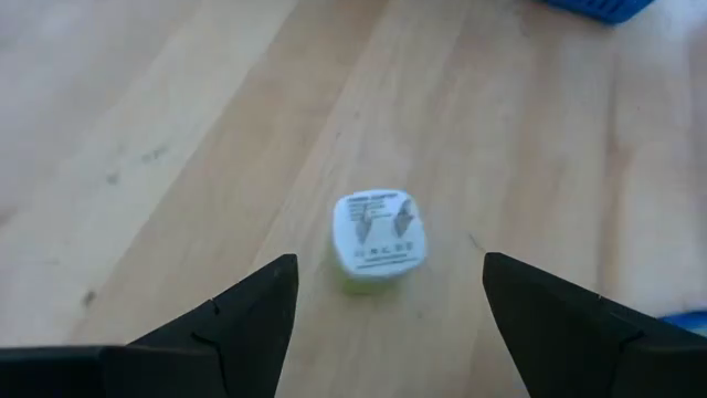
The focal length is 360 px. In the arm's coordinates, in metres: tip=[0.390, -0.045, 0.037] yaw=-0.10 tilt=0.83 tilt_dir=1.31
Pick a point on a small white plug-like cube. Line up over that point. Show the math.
Small white plug-like cube: at (379, 240)
Spot straight below the gripper: (381, 275)
Error right in the image ≈ -0.001 m
Error up in the image ≈ 0.012 m
Image right, in the arm's axes = (cos(yaw), sin(yaw)) = (cos(-0.10), sin(-0.10)) = (0.995, -0.100)
Image up, in the arm's axes = (-sin(yaw), cos(yaw)) = (0.100, 0.995)
Move = error right × image right + error up × image up = -0.001 × (0.995, -0.100) + 0.012 × (0.100, 0.995) = (0.000, 0.012) m
Goal = tip + move = (0.390, -0.045) + (0.000, 0.012) = (0.390, -0.033) m
Length of the move = √(0.000² + 0.012²) = 0.012 m
Lined up to begin with (within 0.02 m)? 0.012 < 0.02, so yes
